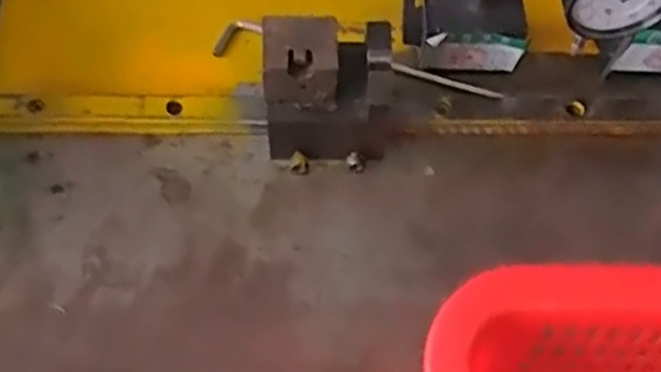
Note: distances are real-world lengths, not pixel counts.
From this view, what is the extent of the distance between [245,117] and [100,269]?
90mm

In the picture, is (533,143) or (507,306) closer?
(507,306)

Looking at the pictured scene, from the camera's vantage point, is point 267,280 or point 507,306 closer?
point 507,306

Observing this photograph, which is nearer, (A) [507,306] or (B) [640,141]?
(A) [507,306]

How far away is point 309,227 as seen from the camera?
33.8 cm

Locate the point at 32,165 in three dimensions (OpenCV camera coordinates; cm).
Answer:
(-13.0, -0.9, 34.0)

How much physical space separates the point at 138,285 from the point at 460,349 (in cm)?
14.5

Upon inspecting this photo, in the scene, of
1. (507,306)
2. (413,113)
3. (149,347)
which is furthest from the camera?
(413,113)

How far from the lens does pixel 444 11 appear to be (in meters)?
0.34

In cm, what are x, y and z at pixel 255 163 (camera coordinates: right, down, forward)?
(-3.3, -1.0, 34.5)

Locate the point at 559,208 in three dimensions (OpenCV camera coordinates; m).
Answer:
(0.103, 0.010, 0.347)

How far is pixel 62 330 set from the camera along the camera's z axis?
0.31m

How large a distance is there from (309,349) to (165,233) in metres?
0.08

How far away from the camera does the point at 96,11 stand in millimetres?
371

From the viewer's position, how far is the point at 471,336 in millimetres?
243

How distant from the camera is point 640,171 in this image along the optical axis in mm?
346

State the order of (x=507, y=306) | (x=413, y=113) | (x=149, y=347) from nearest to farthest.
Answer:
(x=507, y=306), (x=149, y=347), (x=413, y=113)

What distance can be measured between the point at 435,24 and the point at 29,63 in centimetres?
18.7

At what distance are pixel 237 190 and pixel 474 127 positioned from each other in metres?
0.11

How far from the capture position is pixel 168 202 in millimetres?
335

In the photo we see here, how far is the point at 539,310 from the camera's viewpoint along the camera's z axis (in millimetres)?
252

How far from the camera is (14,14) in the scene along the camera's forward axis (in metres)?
0.37

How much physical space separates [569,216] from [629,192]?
0.093ft
